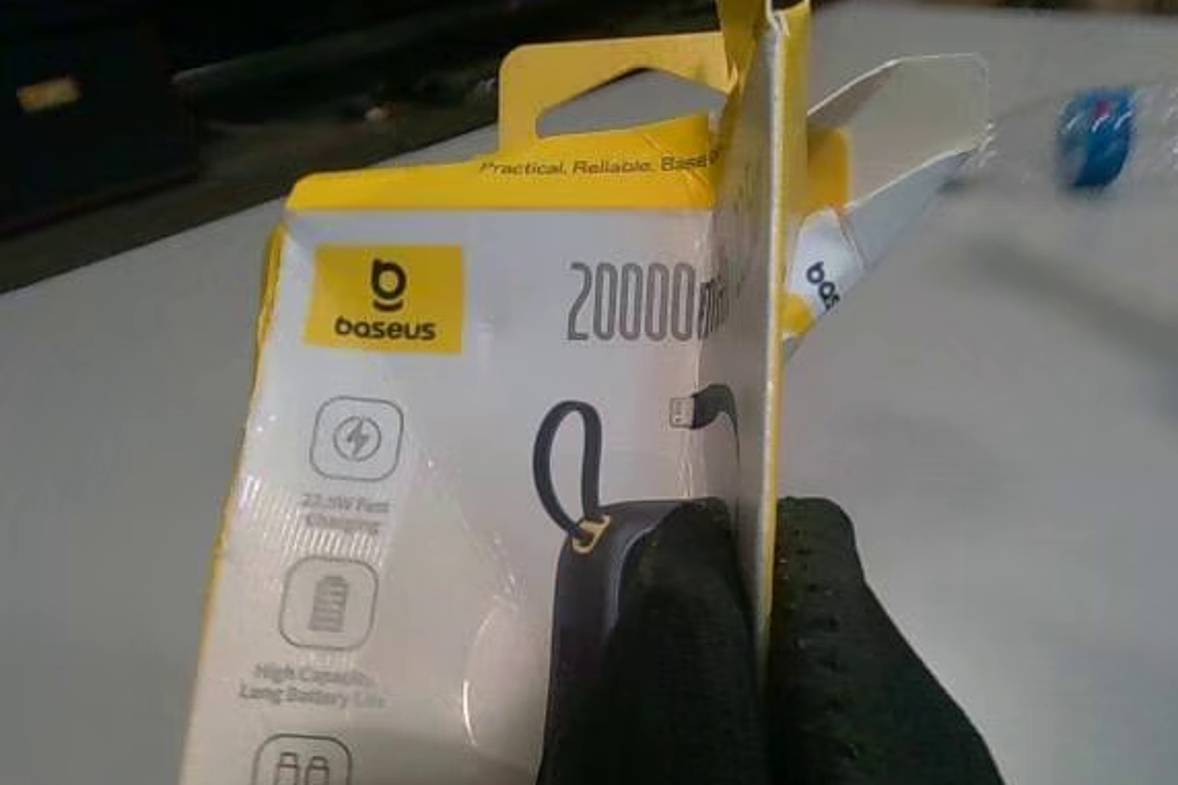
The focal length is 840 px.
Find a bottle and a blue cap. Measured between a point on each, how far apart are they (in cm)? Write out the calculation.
Bottle: pixel (1164, 130), depth ≈ 44.5 cm
Blue cap: pixel (1096, 124), depth ≈ 43.7 cm
Offset across the image ≈ 4.1 cm
Depth offset = 44.5 − 43.7 = 0.8 cm
Straight-line distance = √(offset across the image² + depth offset²) = √(4.1² + 0.8²) = 4.2 cm
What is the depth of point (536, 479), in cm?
12.4
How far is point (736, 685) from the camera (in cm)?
6.4
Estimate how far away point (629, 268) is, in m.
0.127
